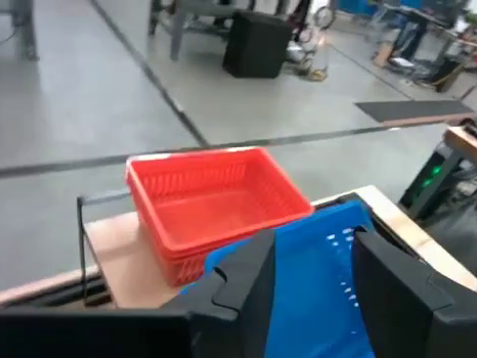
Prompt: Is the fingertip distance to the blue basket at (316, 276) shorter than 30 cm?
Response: yes

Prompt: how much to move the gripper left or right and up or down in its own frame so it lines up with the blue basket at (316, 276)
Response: 1.4 cm right, 11.6 cm down

